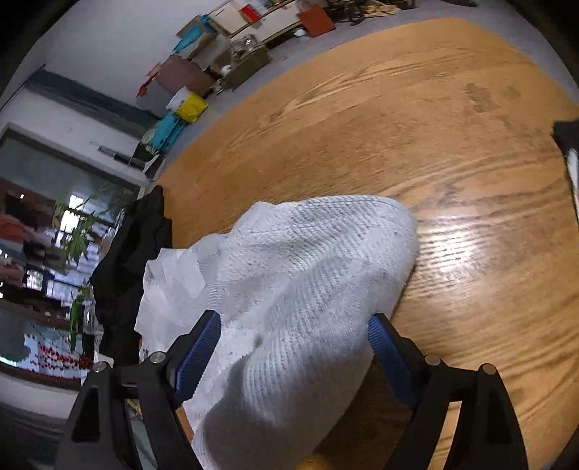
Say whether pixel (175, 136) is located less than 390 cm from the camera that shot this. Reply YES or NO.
YES.

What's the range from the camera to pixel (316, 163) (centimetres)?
26.8 cm.

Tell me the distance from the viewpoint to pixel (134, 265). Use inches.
15.2 in.

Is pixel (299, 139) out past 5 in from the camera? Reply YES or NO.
YES.

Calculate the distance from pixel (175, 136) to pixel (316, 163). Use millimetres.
2673 mm.

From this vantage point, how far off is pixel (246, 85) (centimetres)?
159.1 cm.

